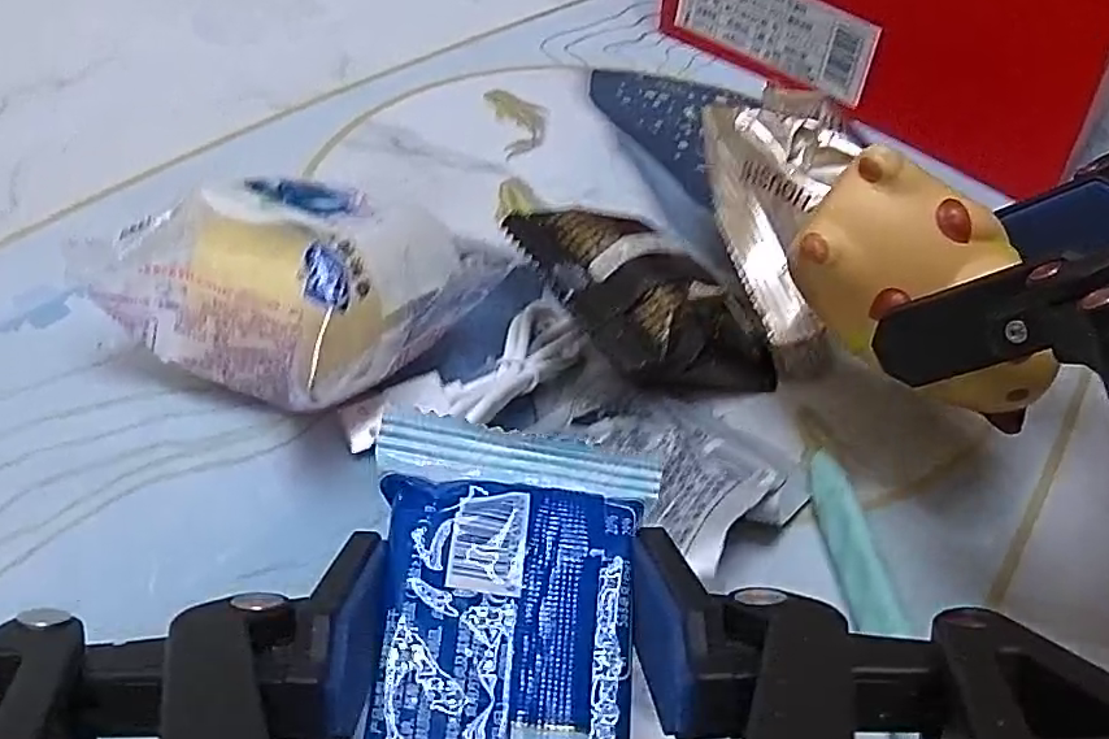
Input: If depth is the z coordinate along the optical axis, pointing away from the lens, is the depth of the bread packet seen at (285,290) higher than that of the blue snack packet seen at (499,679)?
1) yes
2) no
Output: 1) yes
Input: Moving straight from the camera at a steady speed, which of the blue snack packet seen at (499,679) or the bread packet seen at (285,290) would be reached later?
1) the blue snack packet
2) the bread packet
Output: 2) the bread packet
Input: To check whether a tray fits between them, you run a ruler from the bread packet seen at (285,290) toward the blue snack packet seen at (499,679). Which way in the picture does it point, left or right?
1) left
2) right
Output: 2) right
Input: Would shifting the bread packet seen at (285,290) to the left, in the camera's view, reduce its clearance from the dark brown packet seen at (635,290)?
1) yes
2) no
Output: 2) no
